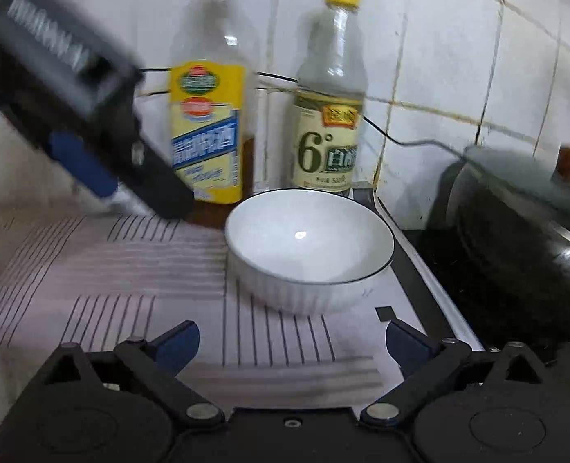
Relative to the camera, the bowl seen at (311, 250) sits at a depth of 25.1 centimeters.
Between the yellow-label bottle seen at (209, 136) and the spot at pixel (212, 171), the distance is 3.3 centimeters.
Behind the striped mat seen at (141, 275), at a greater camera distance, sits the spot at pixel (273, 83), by 7.3 centimeters.
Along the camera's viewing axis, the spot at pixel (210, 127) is 24.8 centimeters out.
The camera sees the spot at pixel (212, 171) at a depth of 27.0 centimeters.
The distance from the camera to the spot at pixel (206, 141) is 25.6 centimeters.
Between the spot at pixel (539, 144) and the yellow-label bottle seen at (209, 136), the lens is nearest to the yellow-label bottle seen at (209, 136).
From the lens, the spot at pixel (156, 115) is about 31.1 centimeters away.
